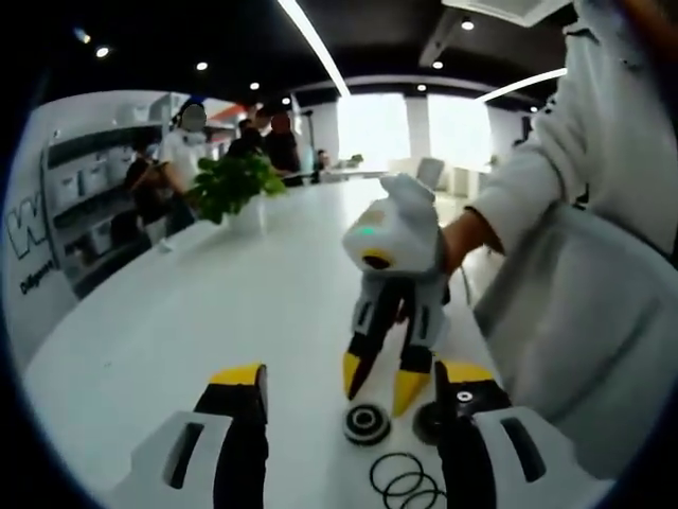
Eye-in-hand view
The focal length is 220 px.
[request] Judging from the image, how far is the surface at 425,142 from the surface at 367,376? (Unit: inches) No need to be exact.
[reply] Roughly 206 in in a straight line.
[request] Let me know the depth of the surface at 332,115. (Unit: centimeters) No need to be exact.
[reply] Depth: 435 cm.
